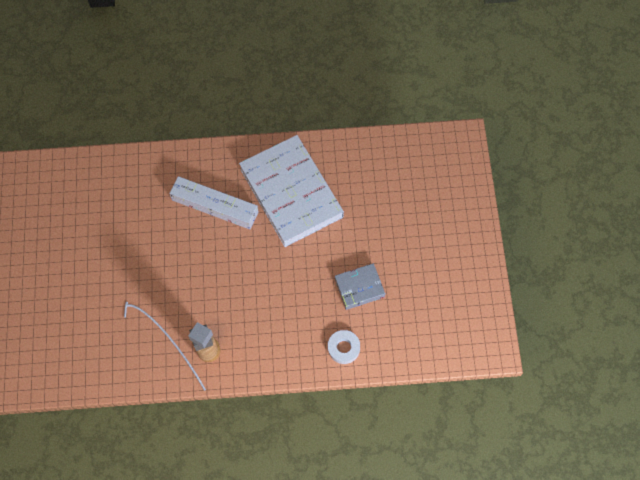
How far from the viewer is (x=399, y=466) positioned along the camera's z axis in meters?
2.801

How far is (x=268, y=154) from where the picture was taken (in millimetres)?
2174

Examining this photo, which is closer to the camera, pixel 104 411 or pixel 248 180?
pixel 248 180

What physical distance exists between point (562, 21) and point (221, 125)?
124.4 cm

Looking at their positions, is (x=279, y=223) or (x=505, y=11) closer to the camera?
(x=279, y=223)

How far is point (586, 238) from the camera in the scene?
10.043ft

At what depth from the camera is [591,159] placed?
3165mm

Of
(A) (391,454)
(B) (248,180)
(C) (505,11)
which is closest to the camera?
(B) (248,180)

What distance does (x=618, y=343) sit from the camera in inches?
115.45

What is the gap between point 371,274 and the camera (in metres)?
2.072

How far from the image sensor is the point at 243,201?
6.972 ft

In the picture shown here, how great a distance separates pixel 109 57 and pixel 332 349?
1735 mm

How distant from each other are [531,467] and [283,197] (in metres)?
1.221

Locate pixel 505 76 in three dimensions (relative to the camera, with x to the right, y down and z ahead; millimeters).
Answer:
(632, -557, 3284)

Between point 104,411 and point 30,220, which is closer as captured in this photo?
point 30,220

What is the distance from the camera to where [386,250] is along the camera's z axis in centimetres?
212.1

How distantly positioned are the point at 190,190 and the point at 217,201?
6.7 centimetres

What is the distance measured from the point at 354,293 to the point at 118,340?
1.680 ft

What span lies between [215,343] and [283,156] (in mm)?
465

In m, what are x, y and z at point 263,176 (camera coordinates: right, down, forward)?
(-0.126, -0.142, 2.154)

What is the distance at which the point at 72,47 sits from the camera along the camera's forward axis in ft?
10.964

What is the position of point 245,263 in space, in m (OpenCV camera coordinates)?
(-0.163, 0.052, 2.112)

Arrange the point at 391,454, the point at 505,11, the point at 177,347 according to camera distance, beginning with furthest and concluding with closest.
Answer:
the point at 505,11 > the point at 391,454 > the point at 177,347
